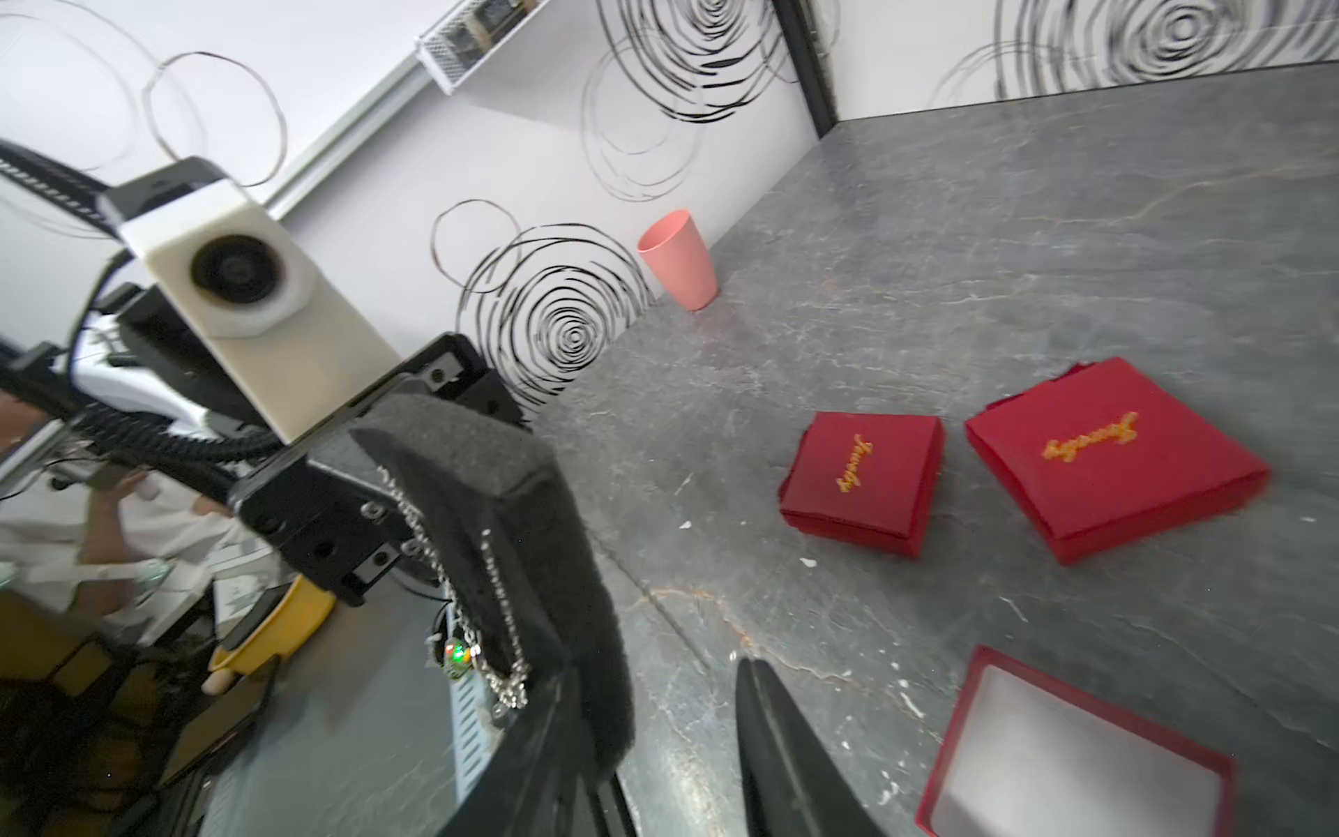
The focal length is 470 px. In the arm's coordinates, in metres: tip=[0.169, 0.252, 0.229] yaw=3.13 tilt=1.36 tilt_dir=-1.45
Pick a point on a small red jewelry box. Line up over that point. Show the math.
Small red jewelry box: pixel (858, 489)
Going straight down, the gripper lands at: (659, 683)
Offset right in the image ~ 0.041 m
Offset up in the image ~ 0.163 m
Image right, in the arm's axes = (cos(yaw), sin(yaw)) = (cos(3.13), sin(3.13)) = (-1.000, 0.012)
Image up, in the arm's axes = (-sin(yaw), cos(yaw)) = (-0.012, -1.000)
Move = offset right * image right + offset up * image up = 0.041 * (-1.000, 0.012) + 0.163 * (-0.012, -1.000) = (-0.043, -0.163) m
Target = tip + move = (0.169, 0.252) + (-0.043, -0.163) = (0.126, 0.089) m
Length of the move = sqrt((-0.043)**2 + (-0.163)**2) = 0.169 m
Lined up before the move (within 0.02 m)? 0.169 >= 0.02, so no
